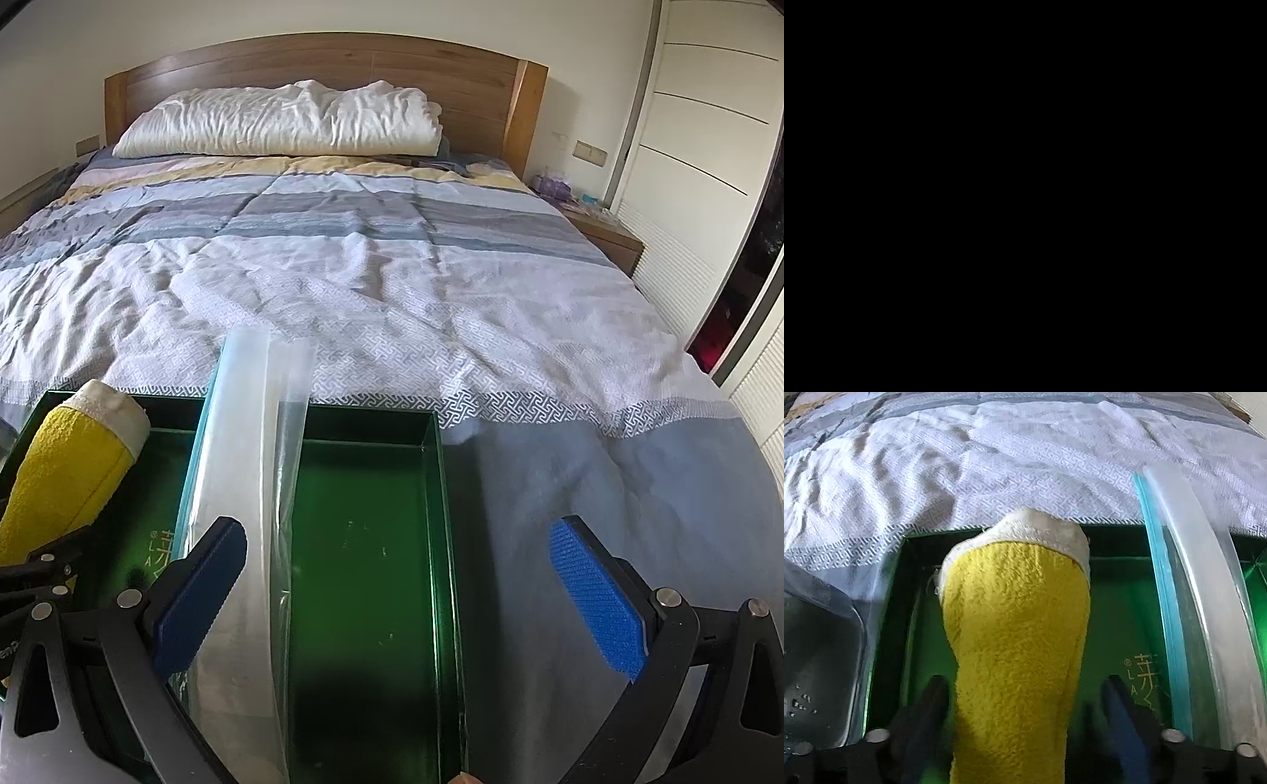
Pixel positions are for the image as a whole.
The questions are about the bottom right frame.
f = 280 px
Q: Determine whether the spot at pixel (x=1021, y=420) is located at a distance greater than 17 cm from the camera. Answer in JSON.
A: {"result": true}
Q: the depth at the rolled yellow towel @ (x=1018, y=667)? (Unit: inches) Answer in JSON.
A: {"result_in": 3.9}
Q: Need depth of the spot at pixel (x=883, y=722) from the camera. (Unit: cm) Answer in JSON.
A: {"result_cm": 11.6}
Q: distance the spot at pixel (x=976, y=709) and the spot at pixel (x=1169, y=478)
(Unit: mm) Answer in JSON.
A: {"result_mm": 186}
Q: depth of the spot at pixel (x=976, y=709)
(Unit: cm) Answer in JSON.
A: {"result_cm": 9.2}
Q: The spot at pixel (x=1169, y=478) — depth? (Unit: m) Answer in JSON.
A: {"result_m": 0.167}
